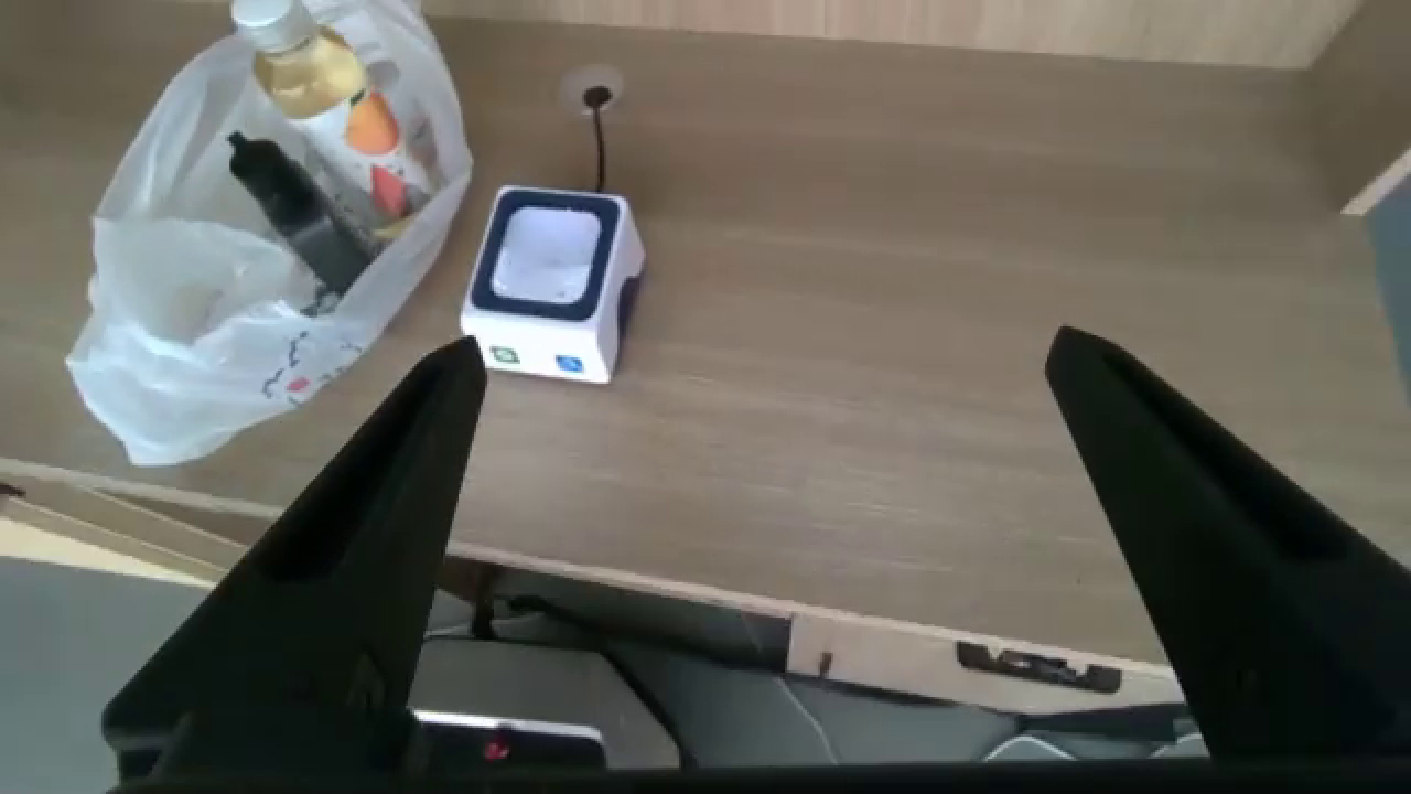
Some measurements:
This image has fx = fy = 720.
is the dark pump bottle more than 1.6 cm across
Yes
Where the dark pump bottle at (311, 223) currently is, that's where the bag at (203, 353) should go; what's the move in the camera's left/right, up/down and forward/back directions? Answer in centimetres.
right: 4.5, up: 8.4, forward: 3.4
